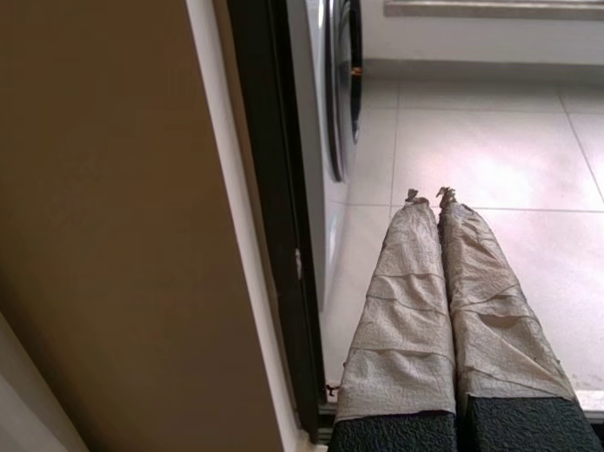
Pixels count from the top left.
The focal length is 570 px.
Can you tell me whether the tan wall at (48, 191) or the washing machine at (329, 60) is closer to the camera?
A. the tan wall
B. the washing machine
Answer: A
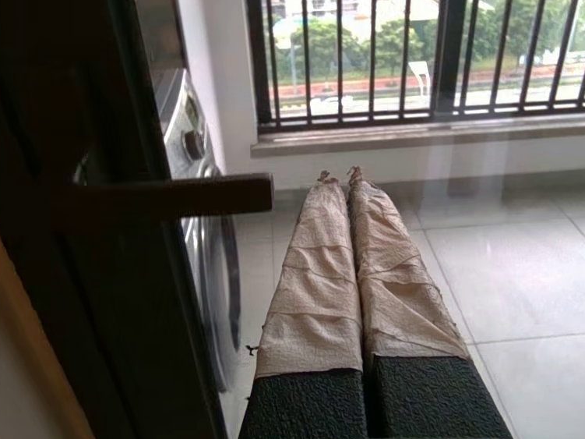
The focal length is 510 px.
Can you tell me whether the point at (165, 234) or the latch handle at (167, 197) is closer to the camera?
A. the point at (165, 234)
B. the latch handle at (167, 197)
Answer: B
